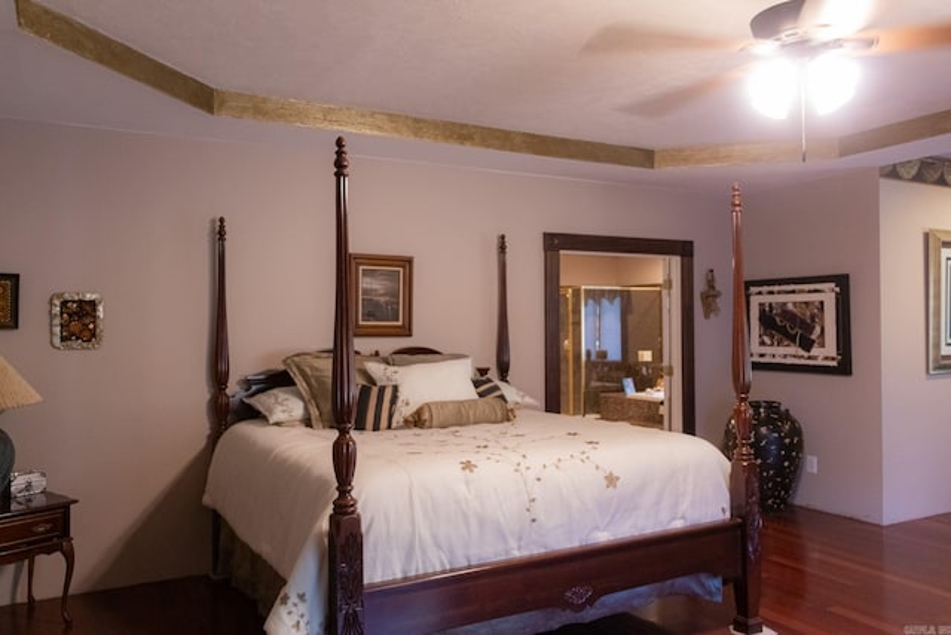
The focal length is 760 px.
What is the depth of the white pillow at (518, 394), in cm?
447.3
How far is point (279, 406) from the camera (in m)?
3.812
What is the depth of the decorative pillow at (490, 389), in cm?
427.7
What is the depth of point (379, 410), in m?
3.687
